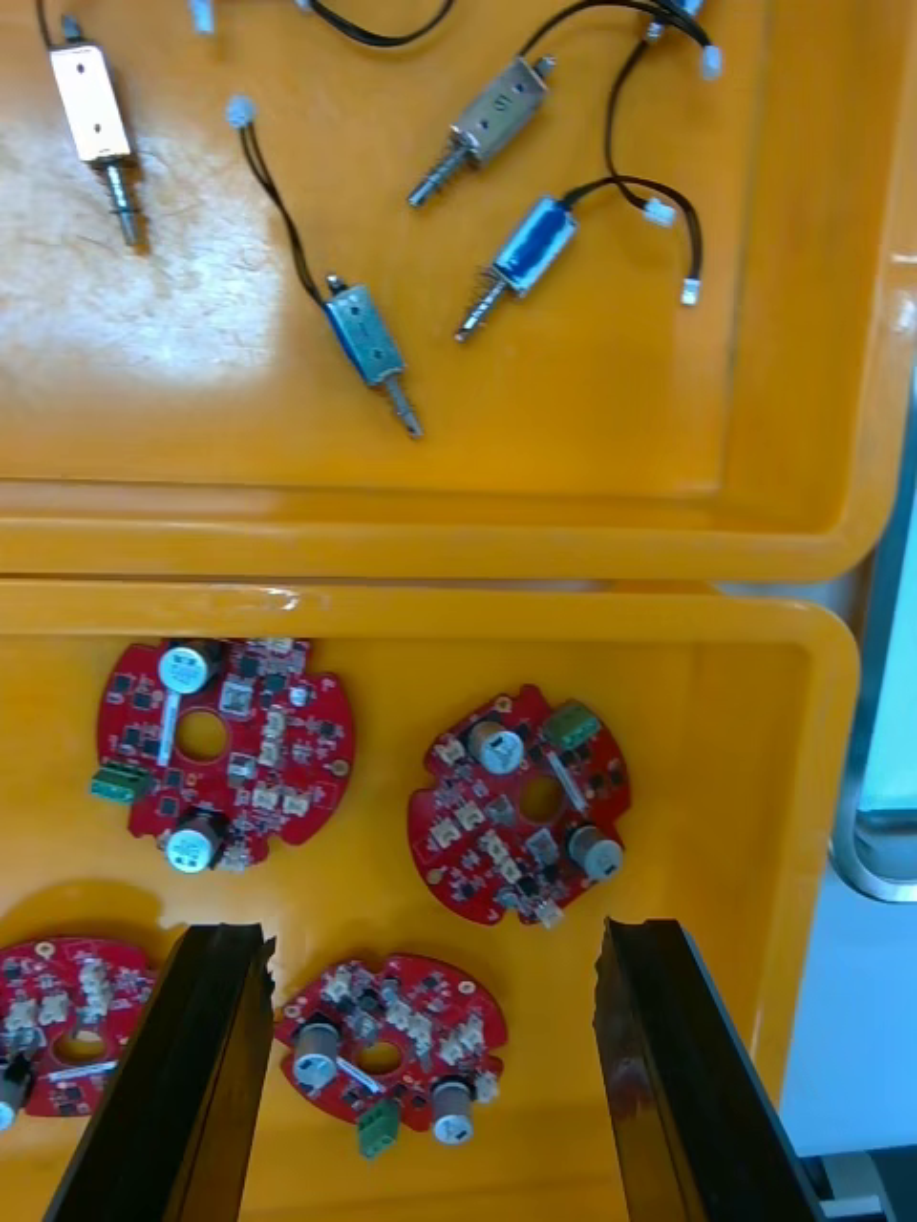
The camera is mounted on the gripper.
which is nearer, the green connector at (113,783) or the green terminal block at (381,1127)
The closer one is the green connector.
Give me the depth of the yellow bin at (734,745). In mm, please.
About 271 mm from the camera.
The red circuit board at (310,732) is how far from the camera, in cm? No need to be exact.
Estimated at 26 cm.
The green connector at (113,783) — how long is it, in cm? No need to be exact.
Roughly 2 cm.
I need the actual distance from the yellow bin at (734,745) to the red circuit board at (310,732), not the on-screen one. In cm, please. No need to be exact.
Somewhere around 15 cm.
